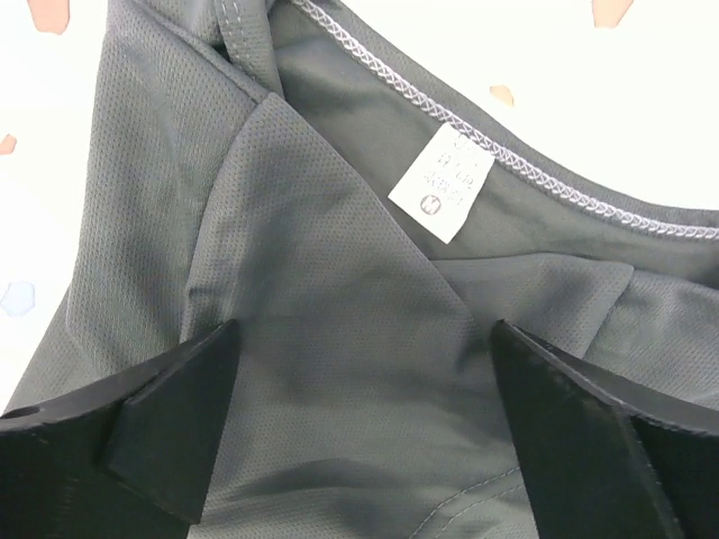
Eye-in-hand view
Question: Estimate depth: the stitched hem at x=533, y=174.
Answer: around 14.5 cm

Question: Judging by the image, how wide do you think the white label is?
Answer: around 3.1 cm

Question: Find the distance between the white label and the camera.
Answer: around 14.6 cm

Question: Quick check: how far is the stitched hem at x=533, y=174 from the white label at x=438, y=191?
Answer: around 3.1 cm

